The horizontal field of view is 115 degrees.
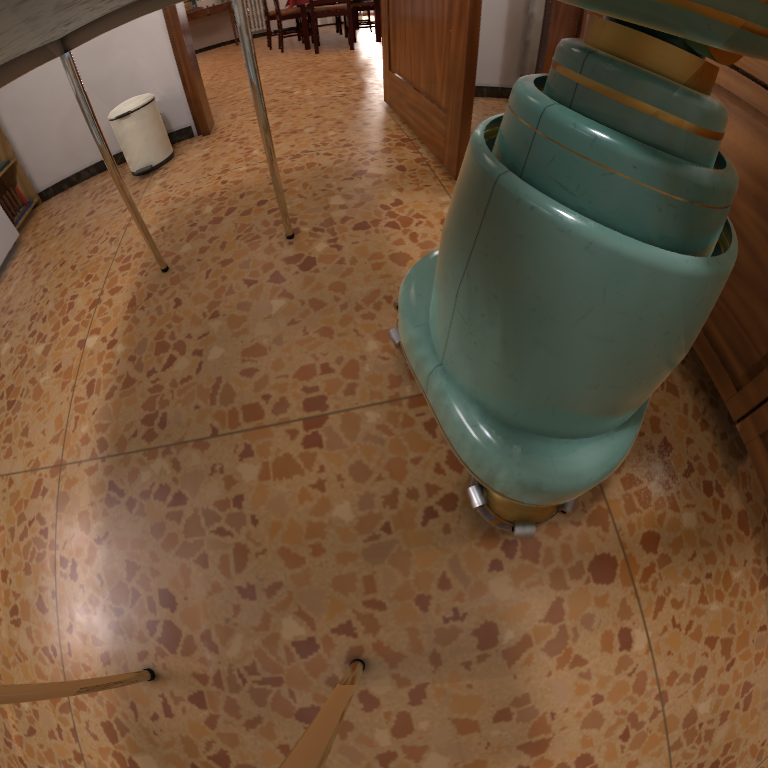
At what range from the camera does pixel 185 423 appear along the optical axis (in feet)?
2.488

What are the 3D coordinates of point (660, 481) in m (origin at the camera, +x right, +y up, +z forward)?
(0.591, -0.208, 0.655)

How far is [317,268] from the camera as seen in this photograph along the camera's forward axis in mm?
982

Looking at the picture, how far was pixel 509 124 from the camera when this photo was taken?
11.06 inches

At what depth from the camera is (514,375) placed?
388 millimetres

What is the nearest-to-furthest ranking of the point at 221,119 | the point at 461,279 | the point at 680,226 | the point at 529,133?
1. the point at 680,226
2. the point at 529,133
3. the point at 461,279
4. the point at 221,119

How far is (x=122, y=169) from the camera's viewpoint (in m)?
1.534

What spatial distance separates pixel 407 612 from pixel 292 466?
0.343 m

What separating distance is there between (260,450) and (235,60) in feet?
14.869

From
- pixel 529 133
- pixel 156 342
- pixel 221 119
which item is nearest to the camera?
pixel 529 133

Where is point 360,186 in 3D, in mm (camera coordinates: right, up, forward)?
(-81, 677, 1197)

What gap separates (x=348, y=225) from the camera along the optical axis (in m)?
1.078

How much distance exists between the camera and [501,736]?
0.436m

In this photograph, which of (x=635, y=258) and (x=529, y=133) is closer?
(x=635, y=258)

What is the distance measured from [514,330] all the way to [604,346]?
8.7 centimetres

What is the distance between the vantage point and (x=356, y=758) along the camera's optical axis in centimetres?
42.6

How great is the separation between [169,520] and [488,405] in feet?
2.086

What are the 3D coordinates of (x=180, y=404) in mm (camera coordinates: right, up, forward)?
(-459, -46, 783)

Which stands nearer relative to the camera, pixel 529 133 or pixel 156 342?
pixel 529 133

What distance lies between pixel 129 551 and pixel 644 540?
1036 millimetres

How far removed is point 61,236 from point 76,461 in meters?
1.272

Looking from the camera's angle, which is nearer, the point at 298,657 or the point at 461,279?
the point at 461,279

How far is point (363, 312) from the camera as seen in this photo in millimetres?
897
